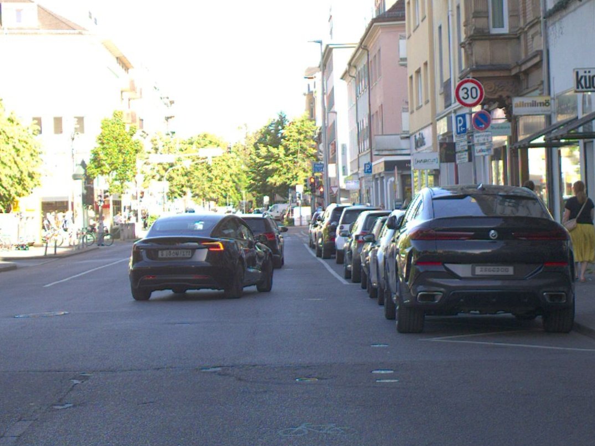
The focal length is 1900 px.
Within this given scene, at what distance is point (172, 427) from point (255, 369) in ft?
15.1

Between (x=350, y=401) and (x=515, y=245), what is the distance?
6.65 m

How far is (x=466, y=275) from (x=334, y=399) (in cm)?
622

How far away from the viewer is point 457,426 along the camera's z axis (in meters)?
12.7

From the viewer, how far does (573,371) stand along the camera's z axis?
1674cm

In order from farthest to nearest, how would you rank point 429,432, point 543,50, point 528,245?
point 543,50 > point 528,245 > point 429,432

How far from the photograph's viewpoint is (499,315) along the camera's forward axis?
69.6ft

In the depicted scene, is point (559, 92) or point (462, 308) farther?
point (559, 92)

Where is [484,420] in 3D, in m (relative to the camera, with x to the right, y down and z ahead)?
(1.28, 1.35, 13.12)

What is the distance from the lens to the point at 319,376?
1669cm

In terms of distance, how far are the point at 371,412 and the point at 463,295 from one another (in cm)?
708

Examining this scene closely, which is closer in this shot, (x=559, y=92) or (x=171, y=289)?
(x=171, y=289)

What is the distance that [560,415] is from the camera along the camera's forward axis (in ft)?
44.0

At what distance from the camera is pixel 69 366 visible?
18.5 m

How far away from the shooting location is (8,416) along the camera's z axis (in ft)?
45.9

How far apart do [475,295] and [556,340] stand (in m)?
1.05

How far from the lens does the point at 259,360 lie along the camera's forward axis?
18.3 metres

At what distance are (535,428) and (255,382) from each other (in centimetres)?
430

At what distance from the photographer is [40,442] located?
1224cm

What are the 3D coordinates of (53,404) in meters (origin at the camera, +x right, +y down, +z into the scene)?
(-1.91, 1.41, 14.91)

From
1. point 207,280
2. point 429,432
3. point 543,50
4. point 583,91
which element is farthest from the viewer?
point 543,50

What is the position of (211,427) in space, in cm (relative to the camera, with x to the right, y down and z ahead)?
(-58, 137, 1285)

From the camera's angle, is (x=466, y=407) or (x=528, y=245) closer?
(x=466, y=407)
